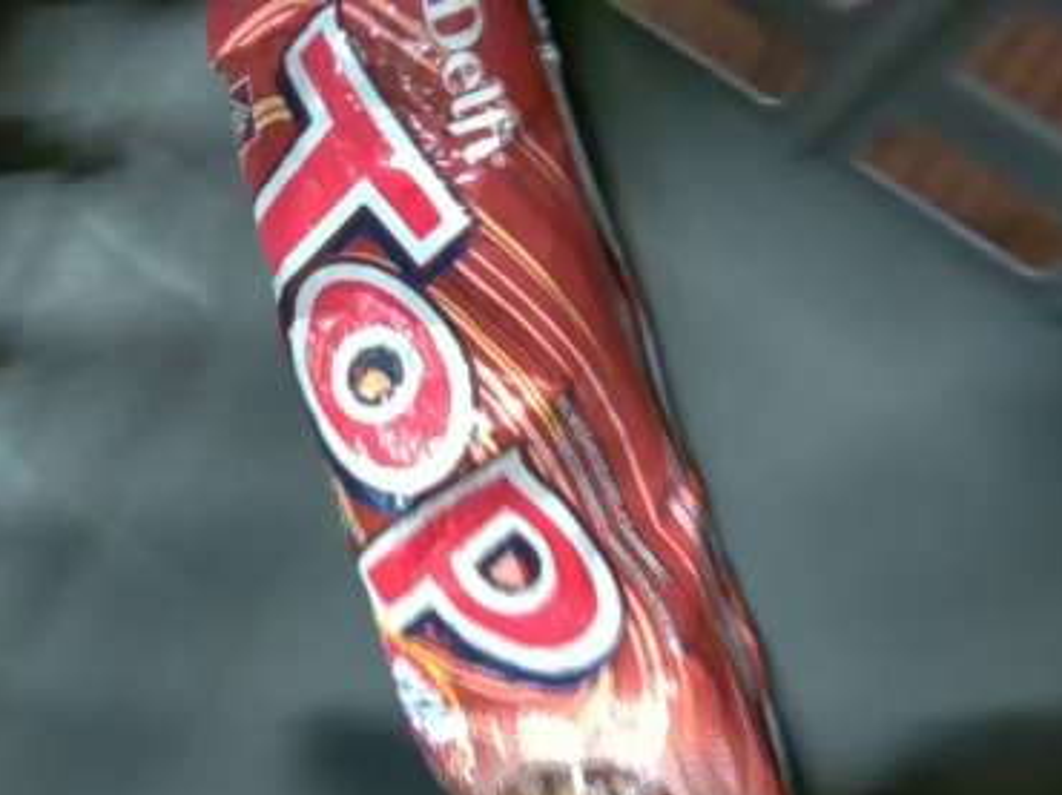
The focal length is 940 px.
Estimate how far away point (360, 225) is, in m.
0.116
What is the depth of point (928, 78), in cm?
8.9
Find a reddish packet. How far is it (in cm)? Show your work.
Pixel: (566, 629)
Endpoints: (358, 571), (686, 465)
Size in the image = sqrt((686 - 358)**2 + (571 - 465)**2) = 345 px
Real size ~ 4.7 cm
Depth = focal length * real size / size in the image = 940 * 4.7 / 345 = 12.8 cm
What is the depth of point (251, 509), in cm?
14.5
